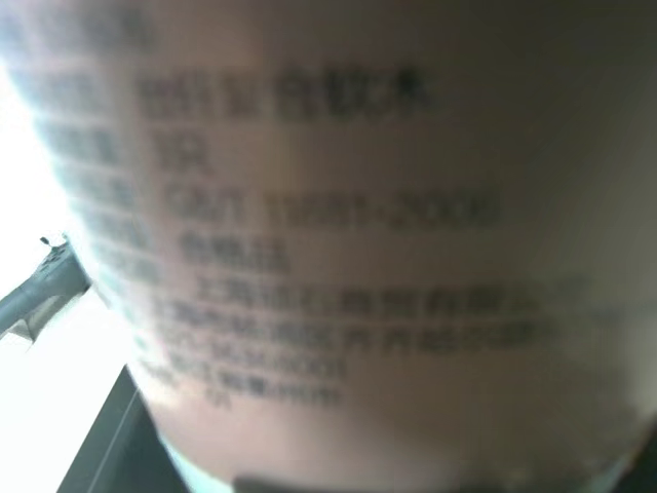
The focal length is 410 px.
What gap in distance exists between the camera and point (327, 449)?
0.273 ft

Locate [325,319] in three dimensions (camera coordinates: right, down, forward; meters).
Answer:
(-0.001, 0.013, 0.069)

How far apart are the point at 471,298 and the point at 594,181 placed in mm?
26

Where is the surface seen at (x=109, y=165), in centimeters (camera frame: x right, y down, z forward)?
(-3.7, -1.3, 6.7)

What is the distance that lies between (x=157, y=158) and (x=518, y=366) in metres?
0.071

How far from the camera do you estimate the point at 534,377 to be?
0.072 m

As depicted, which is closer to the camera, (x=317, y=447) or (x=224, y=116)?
(x=224, y=116)

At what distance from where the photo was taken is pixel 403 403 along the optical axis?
7.5cm

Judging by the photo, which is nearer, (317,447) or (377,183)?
(377,183)

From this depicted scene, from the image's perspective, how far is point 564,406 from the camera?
0.076 meters

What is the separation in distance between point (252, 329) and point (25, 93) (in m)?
0.057

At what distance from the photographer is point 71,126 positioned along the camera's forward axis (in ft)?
0.223

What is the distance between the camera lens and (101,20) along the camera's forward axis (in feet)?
0.189

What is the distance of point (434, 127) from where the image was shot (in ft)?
0.192

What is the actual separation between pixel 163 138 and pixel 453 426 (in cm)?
7.3

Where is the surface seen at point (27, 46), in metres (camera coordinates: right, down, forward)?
(-0.049, -0.032, 0.065)

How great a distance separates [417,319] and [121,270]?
55 mm

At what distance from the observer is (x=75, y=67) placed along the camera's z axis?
2.50 inches

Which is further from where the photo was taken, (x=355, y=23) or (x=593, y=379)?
(x=593, y=379)

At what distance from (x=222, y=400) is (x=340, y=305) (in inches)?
1.40

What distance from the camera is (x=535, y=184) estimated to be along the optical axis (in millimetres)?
60
